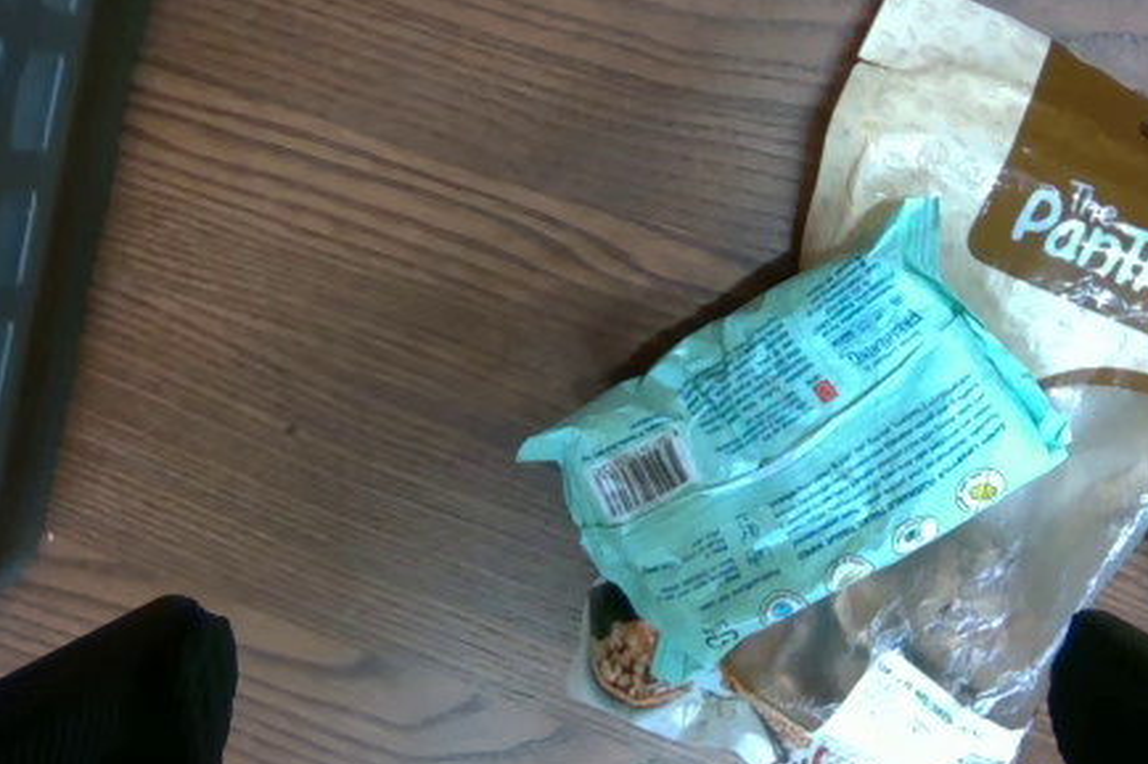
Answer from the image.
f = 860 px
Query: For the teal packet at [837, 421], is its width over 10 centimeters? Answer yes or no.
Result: no
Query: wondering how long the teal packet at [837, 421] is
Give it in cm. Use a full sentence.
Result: The length of the teal packet at [837, 421] is about 11.6 centimeters.
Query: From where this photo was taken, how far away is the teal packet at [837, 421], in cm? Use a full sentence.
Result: The z-distance from the camera to the teal packet at [837, 421] is 21.4 centimeters.
